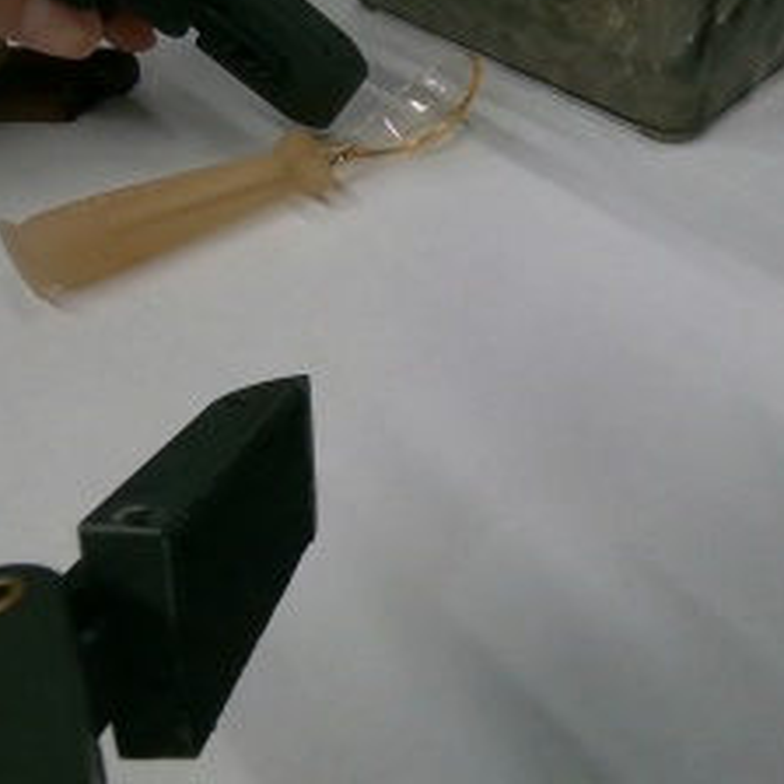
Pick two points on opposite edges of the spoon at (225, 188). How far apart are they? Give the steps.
True size ≈ 12.7 cm
Endpoints: (15, 265), (469, 101)
Apparent size = √((469 − 15)² + (265 − 101)²) = 483 px
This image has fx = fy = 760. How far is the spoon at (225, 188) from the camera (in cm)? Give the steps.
Distance = focal length × true size / apparent size = 760 × 12.7 / 483 = 20.0 cm
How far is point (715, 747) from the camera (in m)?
0.113
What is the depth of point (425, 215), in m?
0.198
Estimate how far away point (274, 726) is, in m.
0.120
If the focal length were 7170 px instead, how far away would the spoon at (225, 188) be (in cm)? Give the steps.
Distance = focal length × true size / apparent size = 7170 × 12.7 / 483 = 188.5 cm
